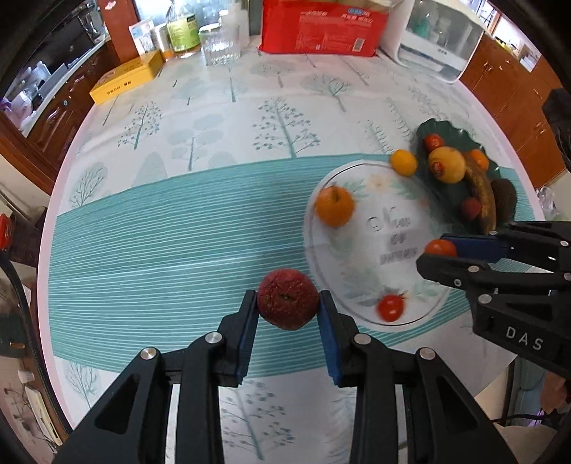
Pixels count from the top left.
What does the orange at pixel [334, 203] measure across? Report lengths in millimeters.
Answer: 37 millimeters
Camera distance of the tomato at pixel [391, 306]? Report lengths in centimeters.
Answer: 18.0 centimeters
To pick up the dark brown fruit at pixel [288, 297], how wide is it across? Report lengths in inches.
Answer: 1.3 inches
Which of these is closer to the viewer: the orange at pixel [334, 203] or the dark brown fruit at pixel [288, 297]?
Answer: the dark brown fruit
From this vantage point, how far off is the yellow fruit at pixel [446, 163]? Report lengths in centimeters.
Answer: 21.2 centimeters
